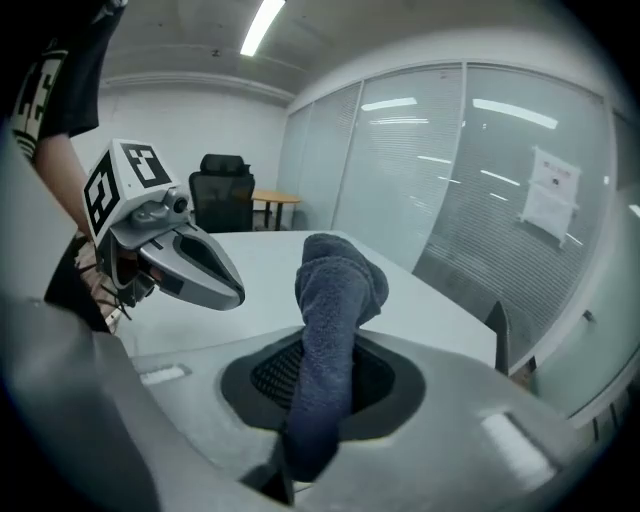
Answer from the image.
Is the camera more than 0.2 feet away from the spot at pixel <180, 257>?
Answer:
yes
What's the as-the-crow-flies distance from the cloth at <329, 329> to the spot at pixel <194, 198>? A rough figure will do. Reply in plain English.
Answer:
Close to 4 feet.
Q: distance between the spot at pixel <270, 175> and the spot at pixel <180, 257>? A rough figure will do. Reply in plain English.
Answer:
Somewhere around 12 feet.
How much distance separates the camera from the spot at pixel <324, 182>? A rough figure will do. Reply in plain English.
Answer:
6 feet.
